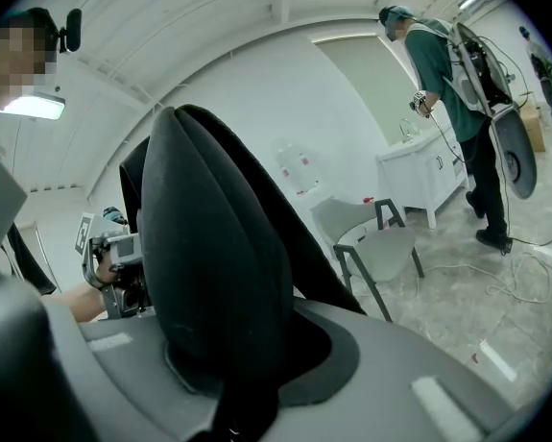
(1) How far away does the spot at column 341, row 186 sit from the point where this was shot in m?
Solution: 1.50 m
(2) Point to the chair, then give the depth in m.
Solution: column 374, row 240, 0.91 m
